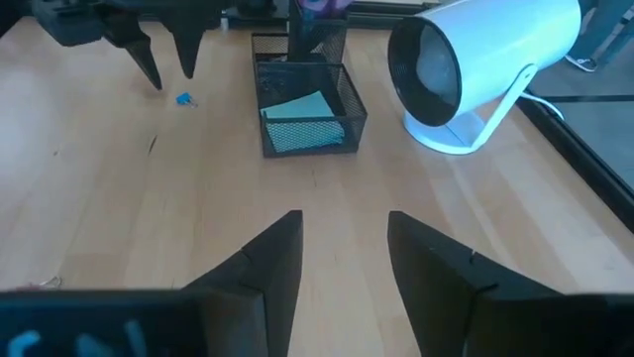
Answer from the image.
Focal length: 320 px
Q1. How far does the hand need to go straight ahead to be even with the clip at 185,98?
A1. 29.7 centimetres.

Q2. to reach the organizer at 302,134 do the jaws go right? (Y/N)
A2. N.

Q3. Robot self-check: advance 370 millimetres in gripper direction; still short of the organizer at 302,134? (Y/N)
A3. N.

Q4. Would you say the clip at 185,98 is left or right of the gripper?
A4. Left.

